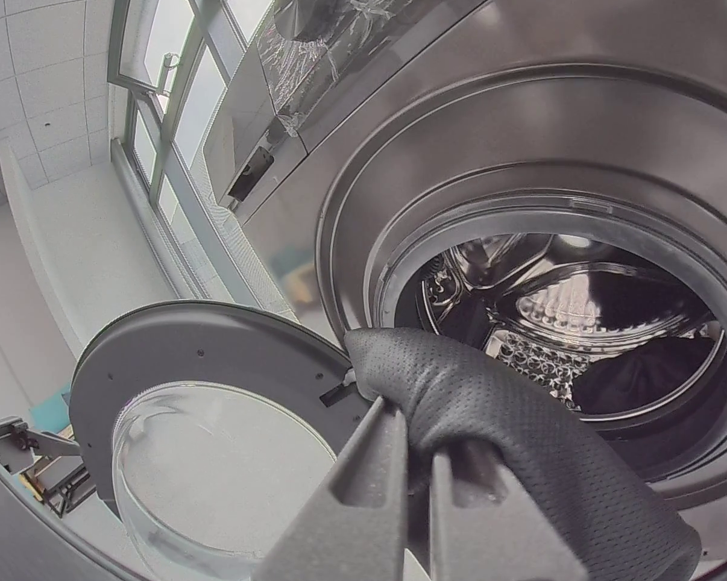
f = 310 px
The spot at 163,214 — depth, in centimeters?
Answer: That's 329.8 centimeters.
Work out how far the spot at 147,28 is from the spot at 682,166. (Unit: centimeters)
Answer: Looks like 299.3 centimeters.
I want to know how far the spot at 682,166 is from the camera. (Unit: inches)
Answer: Close to 3.5 inches.
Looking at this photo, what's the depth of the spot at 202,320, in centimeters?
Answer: That's 31.8 centimeters.
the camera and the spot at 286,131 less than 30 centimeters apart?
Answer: yep
